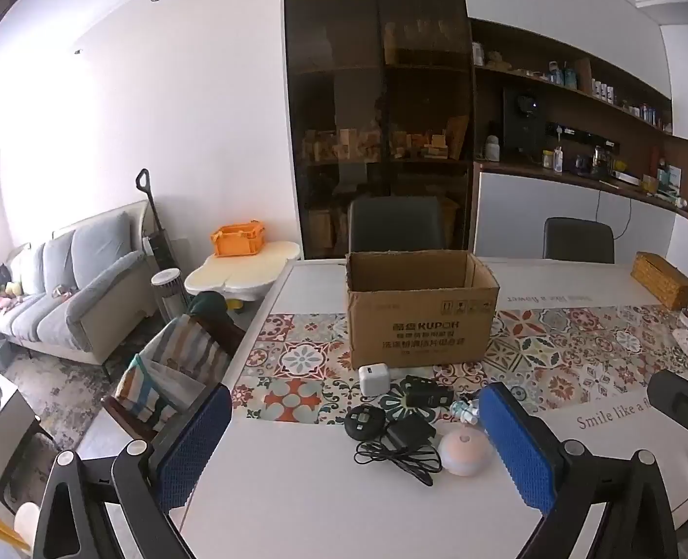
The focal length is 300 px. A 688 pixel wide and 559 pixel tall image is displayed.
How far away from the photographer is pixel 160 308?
1523 mm

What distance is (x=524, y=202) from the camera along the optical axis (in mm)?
1186

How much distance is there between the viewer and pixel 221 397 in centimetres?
9.4

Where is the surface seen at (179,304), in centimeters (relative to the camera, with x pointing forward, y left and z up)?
(153.6, 94.4, -13.1)

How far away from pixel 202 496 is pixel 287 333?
37.0 cm

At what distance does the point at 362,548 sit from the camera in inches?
9.03

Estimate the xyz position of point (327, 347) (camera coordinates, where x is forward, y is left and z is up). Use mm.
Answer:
(558, 31, -128)

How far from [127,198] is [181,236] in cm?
61.4

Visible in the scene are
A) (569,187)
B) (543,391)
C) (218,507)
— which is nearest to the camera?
(218,507)

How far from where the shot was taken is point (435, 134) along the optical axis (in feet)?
4.442

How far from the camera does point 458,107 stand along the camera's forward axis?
1.211 m

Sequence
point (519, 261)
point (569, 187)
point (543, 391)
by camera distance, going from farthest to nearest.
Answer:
point (569, 187) → point (519, 261) → point (543, 391)

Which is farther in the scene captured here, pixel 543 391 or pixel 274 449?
pixel 543 391

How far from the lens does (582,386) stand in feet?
1.256

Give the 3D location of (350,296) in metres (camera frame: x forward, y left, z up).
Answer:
(0.423, -0.009, -0.024)

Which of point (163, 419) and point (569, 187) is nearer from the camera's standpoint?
point (163, 419)

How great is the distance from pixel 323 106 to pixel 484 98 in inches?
35.82

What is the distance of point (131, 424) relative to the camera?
35.7 centimetres

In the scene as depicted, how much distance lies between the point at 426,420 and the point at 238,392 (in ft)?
1.012

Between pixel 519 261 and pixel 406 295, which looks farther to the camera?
pixel 519 261

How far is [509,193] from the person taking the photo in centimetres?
118.4

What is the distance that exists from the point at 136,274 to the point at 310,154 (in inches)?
55.35

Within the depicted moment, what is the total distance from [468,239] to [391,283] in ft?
3.349
